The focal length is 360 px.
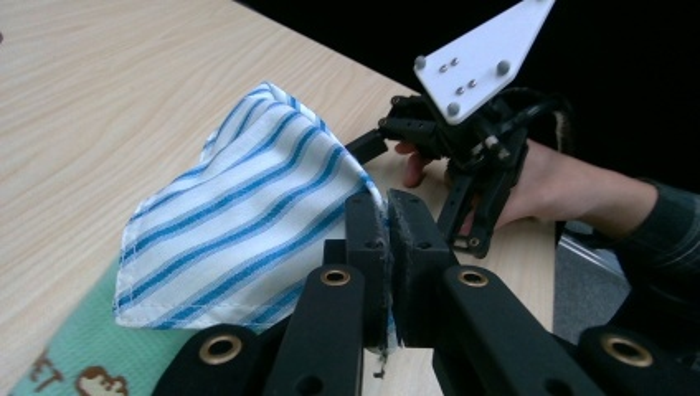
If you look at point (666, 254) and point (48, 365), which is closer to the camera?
point (48, 365)

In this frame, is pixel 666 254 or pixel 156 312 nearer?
pixel 156 312

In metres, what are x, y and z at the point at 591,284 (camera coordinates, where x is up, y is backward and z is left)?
(-0.317, -1.286, -0.884)

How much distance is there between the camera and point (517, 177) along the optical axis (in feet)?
0.785

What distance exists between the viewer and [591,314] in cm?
119.8

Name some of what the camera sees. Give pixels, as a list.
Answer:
- striped cloth (250, 223)

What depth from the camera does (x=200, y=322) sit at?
187 mm

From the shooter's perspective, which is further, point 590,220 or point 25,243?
point 590,220

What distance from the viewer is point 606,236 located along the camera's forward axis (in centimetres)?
30.5

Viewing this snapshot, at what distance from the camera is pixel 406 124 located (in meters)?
0.280

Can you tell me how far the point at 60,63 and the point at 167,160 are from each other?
14.1cm

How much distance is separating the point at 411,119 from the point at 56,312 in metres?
0.256

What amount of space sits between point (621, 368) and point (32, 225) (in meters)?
0.275

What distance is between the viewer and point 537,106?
217 mm

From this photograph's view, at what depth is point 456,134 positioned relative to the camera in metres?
0.235

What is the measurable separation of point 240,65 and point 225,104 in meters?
0.069

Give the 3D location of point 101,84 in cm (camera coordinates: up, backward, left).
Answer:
(9.4, -29.5, 20.5)

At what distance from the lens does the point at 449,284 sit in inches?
2.78
